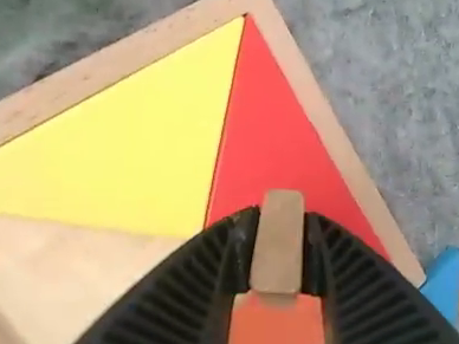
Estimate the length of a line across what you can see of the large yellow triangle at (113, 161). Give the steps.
True size ≈ 4.1 cm
Edge pixels: (81, 103), (153, 234)
Apparent size = sqrt((153 - 81)^2 + (234 - 103)^2) = 149 px
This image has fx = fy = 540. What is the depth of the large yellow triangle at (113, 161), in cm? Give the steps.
Distance from the camera = focal length * true size / apparent size = 540 * 4.1 / 149 = 14.9 cm
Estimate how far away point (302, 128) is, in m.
0.18
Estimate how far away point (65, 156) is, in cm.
14.2
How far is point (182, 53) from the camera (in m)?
0.16
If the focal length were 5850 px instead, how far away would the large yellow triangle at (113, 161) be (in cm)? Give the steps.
Distance from the camera = focal length * true size / apparent size = 5850 * 4.1 / 149 = 161.0 cm
